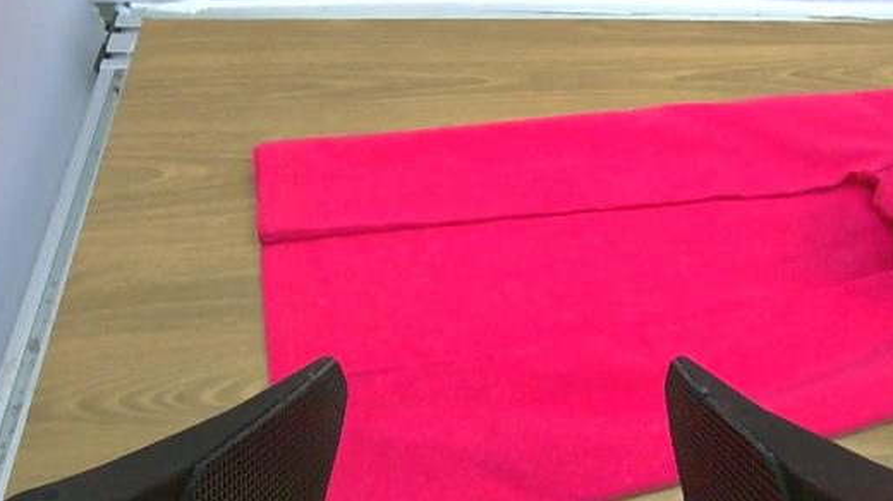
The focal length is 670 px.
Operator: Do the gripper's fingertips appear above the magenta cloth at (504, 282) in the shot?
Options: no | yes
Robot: no
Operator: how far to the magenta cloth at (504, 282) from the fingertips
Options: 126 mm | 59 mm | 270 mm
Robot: 270 mm
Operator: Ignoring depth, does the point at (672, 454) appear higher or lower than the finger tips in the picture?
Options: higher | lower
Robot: lower
